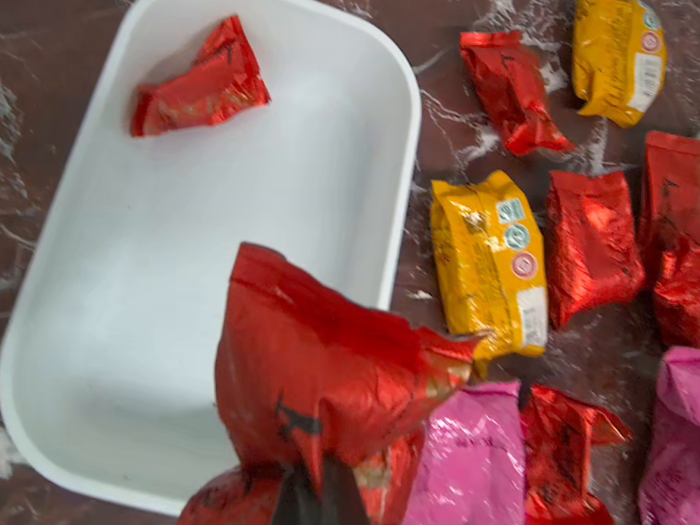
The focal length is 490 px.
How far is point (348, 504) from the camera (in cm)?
7.9
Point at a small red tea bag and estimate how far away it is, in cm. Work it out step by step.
Position in the image: (592, 247)
Endpoints: (587, 177), (598, 305)
Span in pixels = sqrt((598 - 587)^2 + (305 - 177)^2) = 128 px
Real span ≈ 7.8 cm
Distance from the camera = focal length * real span / span in pixels = 490 * 7.8 / 128 = 29.9 cm
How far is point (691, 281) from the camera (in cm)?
32.2
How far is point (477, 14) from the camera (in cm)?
37.6
